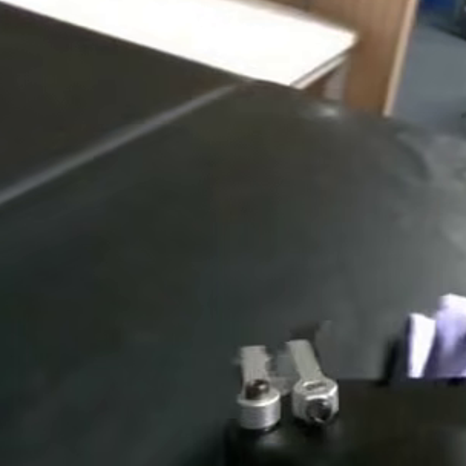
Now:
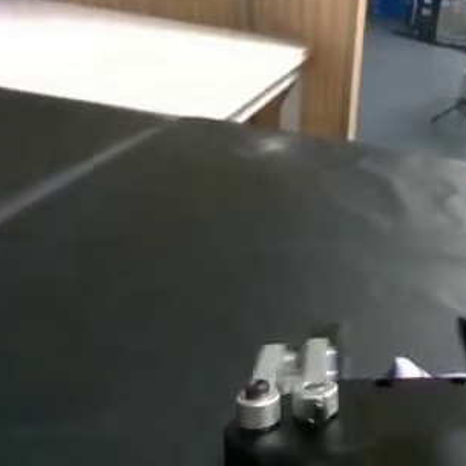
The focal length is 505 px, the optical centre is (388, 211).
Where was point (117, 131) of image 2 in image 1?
[199, 85]
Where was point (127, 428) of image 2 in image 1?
[236, 275]
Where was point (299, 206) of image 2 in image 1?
[349, 160]
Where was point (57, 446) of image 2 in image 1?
[195, 277]
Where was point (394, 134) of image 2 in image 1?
[422, 125]
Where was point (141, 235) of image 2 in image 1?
[232, 163]
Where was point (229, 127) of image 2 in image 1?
[292, 92]
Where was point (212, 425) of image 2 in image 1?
[290, 283]
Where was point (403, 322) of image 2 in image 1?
[422, 249]
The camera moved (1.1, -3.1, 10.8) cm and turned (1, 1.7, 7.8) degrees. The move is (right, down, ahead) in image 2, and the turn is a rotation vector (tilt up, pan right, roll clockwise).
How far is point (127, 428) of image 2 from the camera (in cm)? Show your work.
In image 1: (236, 275)
Lens distortion: small
Without the rotation = (236, 275) rotated by (-1, -1.7, -7.8) degrees = (230, 306)
Disparity in y = 306 − 428 = -122 px
Pixels from centre = 306 − 211 = 95 px
Depth = (focal length × move down − pixels from centre × move ahead) / disparity = (505 × (-3.1) − 95 × 10.8) / (-122) = (-1565.5 − 1026) / (-122) = -2591.5 / (-122) = 21.2 cm
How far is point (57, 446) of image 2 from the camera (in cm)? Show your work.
In image 1: (195, 277)
Lens distortion: small
Without the rotation = (195, 277) rotated by (-1, -1.7, -7.8) degrees = (189, 314)
Disparity in x = 189 − 57 = 132 px
Pixels from centre = 189 − 388 = -199 px
Depth = (focal length × move right − pixels from centre × move ahead) / disparity = (505 × 1.1 − (-199) × 10.8) / 132 = (555.5 − (-2149.2)) / 132 = 2704.7 / 132 = 20.5 cm
